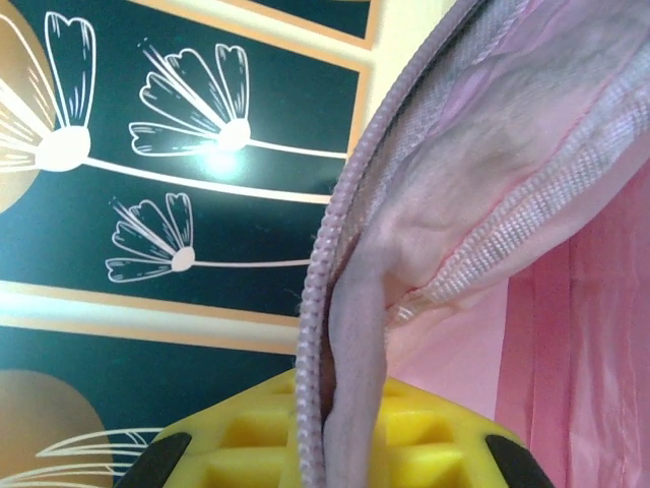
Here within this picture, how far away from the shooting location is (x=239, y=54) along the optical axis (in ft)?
1.490

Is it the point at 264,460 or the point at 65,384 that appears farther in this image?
the point at 65,384

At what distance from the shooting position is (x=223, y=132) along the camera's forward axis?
0.448 m

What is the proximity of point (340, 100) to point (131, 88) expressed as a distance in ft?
0.766

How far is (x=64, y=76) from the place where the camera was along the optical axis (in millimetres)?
403

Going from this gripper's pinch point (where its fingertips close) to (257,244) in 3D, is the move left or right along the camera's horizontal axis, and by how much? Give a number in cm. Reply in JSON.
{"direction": "left", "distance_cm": 7.6}

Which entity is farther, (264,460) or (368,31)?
(368,31)

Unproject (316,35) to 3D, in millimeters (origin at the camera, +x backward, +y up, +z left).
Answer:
(-480, 254, 8)

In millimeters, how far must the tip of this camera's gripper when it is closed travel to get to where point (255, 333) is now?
374

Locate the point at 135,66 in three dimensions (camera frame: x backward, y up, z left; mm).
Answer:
(-423, 190, 199)

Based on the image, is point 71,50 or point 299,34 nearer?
point 71,50

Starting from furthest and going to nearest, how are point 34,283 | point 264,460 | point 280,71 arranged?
point 280,71 → point 34,283 → point 264,460

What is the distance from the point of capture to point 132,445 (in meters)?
0.418

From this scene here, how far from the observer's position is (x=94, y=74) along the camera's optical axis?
1.349 ft

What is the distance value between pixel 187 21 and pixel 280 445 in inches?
19.27

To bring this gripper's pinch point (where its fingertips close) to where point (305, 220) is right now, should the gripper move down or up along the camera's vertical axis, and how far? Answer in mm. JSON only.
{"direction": "up", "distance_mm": 65}

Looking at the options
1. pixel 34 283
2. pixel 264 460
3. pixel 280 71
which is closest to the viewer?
pixel 264 460

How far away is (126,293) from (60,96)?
21.0 centimetres

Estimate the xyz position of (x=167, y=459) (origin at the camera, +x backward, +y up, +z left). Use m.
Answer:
(-0.058, -0.031, 0.023)

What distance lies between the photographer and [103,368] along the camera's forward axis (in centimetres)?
41.1

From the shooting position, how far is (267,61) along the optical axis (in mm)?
463

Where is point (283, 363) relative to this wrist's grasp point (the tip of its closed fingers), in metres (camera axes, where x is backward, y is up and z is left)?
(-0.368, -0.101, 0.047)

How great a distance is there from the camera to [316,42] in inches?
18.89

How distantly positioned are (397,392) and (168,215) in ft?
1.311

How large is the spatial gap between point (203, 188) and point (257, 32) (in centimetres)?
19.3

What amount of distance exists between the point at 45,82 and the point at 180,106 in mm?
129

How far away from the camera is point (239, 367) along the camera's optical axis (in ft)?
1.472
